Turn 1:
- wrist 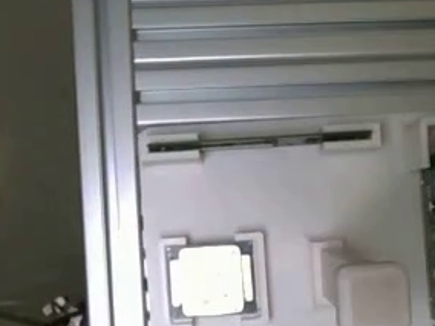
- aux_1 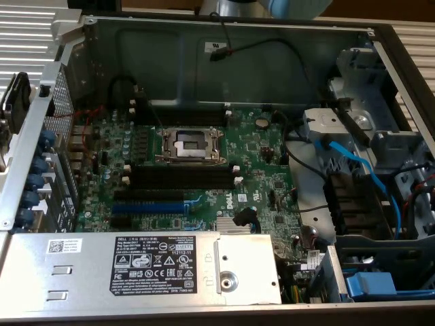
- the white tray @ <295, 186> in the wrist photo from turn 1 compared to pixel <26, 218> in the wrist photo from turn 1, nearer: the white tray @ <295, 186> in the wrist photo from turn 1
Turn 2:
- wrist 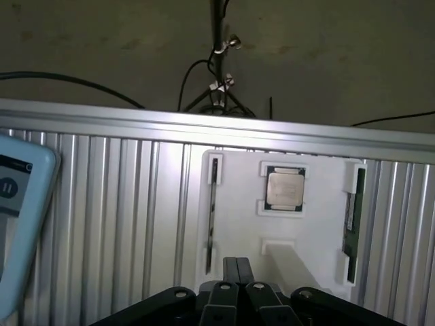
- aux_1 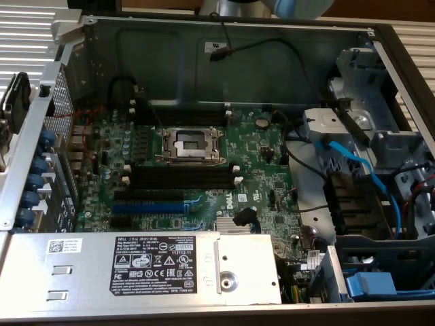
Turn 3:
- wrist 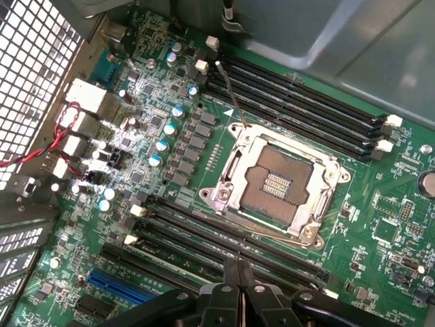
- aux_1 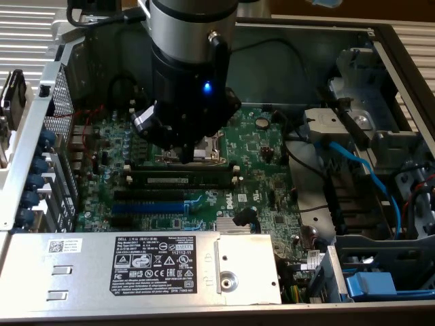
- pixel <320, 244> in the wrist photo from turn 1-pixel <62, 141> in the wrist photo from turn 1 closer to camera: pixel <320, 244> in the wrist photo from turn 1
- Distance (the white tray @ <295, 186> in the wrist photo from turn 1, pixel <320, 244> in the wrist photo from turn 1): 4cm
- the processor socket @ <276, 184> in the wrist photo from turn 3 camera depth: 21cm
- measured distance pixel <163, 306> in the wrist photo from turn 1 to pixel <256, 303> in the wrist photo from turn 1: 6cm
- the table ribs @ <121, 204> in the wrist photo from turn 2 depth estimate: 34cm
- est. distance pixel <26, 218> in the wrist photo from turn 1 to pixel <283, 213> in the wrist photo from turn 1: 99cm
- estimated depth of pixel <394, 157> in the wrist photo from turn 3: 21cm
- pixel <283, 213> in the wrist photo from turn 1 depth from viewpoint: 38cm
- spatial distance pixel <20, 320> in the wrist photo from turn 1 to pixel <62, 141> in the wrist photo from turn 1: 38cm
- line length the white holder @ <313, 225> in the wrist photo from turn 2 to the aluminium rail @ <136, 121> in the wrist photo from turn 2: 25cm
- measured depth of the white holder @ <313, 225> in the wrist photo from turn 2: 33cm
